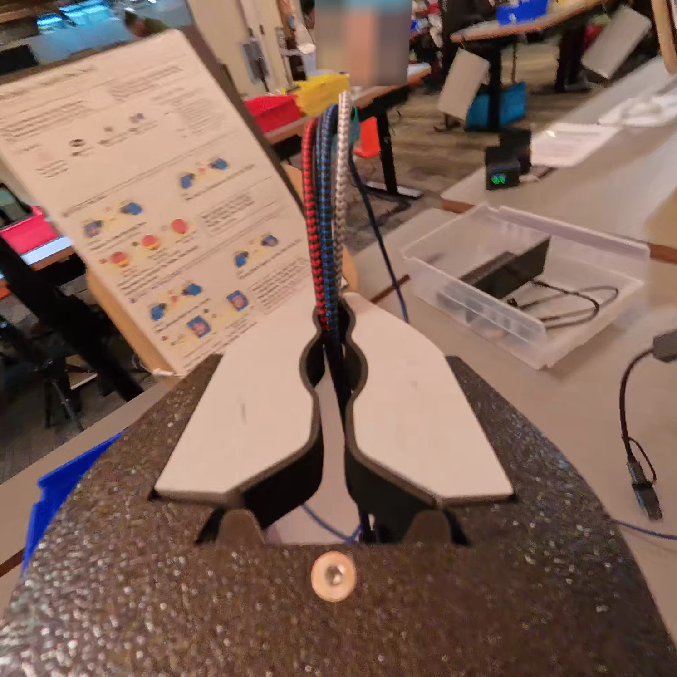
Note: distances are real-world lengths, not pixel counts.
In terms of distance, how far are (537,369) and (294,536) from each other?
389 millimetres

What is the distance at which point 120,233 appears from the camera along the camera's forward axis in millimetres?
459

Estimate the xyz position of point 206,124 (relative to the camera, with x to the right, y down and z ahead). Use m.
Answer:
(-0.187, -0.304, 0.503)

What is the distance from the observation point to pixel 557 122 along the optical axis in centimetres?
110.6

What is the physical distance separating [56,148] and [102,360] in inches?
20.60

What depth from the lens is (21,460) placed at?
163.0 centimetres

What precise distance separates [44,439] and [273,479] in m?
2.146

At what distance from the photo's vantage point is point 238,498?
0.064 meters

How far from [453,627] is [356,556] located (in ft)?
0.046

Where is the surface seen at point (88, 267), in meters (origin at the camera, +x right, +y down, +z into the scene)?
(-0.310, -0.089, 0.446)

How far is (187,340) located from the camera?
49.1 centimetres

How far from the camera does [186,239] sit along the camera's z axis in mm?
490

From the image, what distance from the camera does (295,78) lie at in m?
2.891

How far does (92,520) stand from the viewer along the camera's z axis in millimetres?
60

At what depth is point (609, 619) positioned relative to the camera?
50 millimetres

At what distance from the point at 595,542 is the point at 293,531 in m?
0.443

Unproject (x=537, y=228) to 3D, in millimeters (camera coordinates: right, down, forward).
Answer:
(341, -192, 625)
